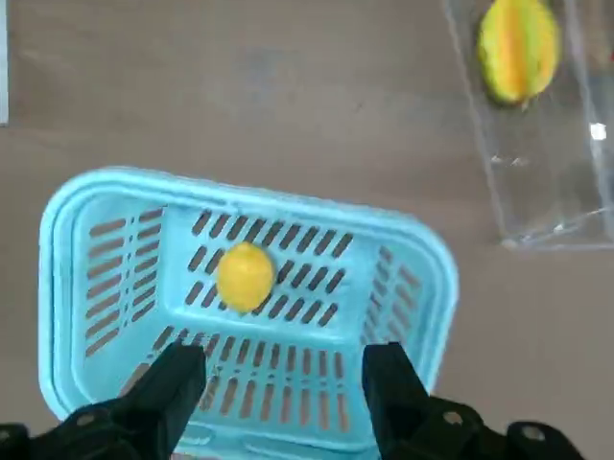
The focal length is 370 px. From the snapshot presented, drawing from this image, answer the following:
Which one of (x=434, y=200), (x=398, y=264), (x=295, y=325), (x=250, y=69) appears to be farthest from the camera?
(x=295, y=325)

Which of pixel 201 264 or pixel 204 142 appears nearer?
pixel 204 142

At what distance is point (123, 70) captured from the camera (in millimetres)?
421

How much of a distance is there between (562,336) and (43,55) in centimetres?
72.2

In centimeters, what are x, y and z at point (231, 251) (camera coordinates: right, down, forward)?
(-8.8, 2.0, 42.0)

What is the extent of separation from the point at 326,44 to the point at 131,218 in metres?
0.282

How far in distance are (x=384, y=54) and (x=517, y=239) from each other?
27.4 centimetres

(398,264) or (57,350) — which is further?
(398,264)

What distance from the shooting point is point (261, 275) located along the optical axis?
418mm

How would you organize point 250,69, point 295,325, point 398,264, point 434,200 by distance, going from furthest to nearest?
point 295,325, point 434,200, point 250,69, point 398,264

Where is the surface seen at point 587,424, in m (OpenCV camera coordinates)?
(0.384, 0.263, 0.510)

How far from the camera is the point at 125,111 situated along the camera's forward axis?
0.430 m

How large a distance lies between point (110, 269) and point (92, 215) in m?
0.071

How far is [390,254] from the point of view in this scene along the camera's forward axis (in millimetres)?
396

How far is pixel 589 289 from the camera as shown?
0.469 metres

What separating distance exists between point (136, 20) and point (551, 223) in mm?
540

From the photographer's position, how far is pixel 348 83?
42.2 cm

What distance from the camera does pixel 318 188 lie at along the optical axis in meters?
0.447

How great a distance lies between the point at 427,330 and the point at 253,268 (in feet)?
0.655

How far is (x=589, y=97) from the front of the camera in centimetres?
42.2

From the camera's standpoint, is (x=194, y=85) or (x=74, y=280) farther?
(x=194, y=85)

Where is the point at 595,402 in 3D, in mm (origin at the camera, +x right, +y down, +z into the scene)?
(389, 231, 503)

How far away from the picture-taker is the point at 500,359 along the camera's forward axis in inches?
19.32
